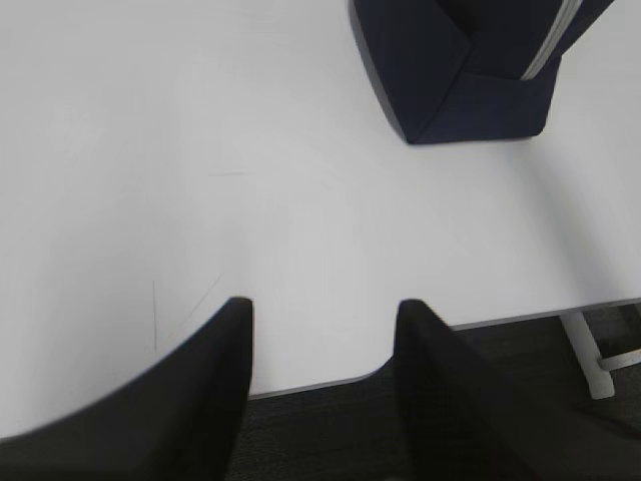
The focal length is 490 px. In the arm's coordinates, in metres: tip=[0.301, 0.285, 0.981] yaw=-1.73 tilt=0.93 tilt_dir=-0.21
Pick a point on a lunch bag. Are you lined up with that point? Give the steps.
Lunch bag: at (451, 70)
Going straight down, the gripper lands at: (295, 466)
Gap right in the picture ≈ 0.107 m
Gap up in the picture ≈ 0.268 m
Picture right, in the arm's axes = (cos(yaw), sin(yaw)) = (cos(-1.73), sin(-1.73)) = (-0.159, -0.987)
Picture up, in the arm's axes = (-sin(yaw), cos(yaw)) = (0.987, -0.159)
Move = gap right × picture right + gap up × picture up = 0.107 × (-0.159, -0.987) + 0.268 × (0.987, -0.159) = (0.248, -0.148) m
New position = tip + move = (0.301, 0.285) + (0.248, -0.148) = (0.549, 0.137) m
Length of the move = √(0.248² + (-0.148)²) = 0.289 m
Lined up (within 0.02 m)? 0.289 ≥ 0.02, so no
